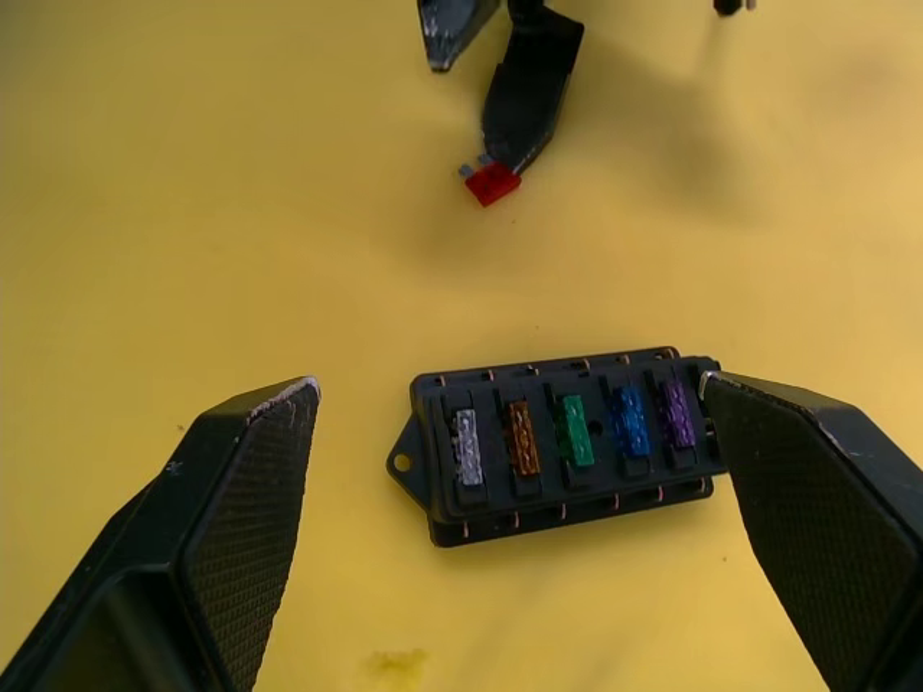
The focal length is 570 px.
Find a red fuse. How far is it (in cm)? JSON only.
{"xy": [495, 180], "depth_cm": 20.8}
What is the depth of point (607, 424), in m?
0.167
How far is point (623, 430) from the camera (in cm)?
16.5
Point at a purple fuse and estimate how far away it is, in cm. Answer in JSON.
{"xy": [674, 400], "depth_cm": 17.0}
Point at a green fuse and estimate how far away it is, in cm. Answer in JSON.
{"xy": [571, 421], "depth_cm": 16.1}
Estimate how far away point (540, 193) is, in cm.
21.4
